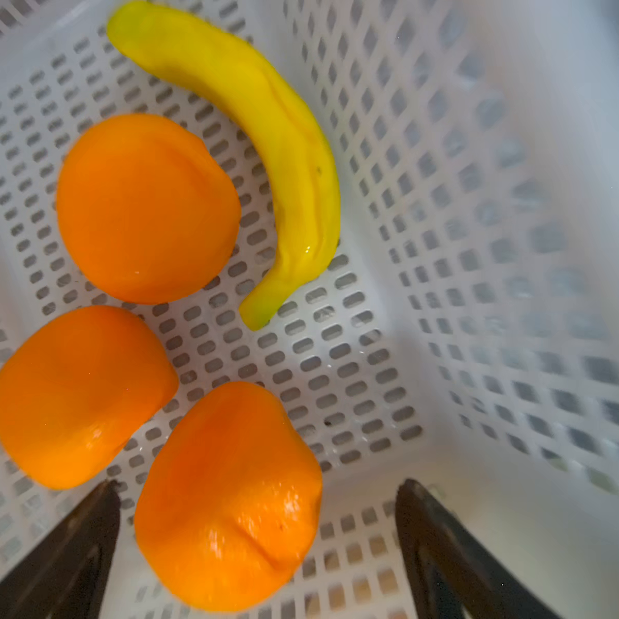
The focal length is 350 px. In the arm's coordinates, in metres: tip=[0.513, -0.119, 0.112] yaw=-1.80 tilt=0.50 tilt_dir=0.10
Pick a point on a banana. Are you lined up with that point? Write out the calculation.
Banana: pixel (259, 135)
Spot straight below the gripper: (274, 457)
Error right in the picture ≈ -0.010 m
Error up in the picture ≈ 0.120 m
Picture right, in the arm's axes = (cos(yaw), sin(yaw)) = (cos(-1.80), sin(-1.80)) = (-0.227, -0.974)
Picture up, in the arm's axes = (-sin(yaw), cos(yaw)) = (0.974, -0.227)
Move = error right × picture right + error up × picture up = -0.010 × (-0.227, -0.974) + 0.120 × (0.974, -0.227) = (0.119, -0.018) m
Target = tip + move = (0.513, -0.119) + (0.119, -0.018) = (0.632, -0.137) m
Distance to move = √(0.119² + (-0.018)²) = 0.120 m
Lined up (within 0.02 m)? 0.120 ≥ 0.02, so no
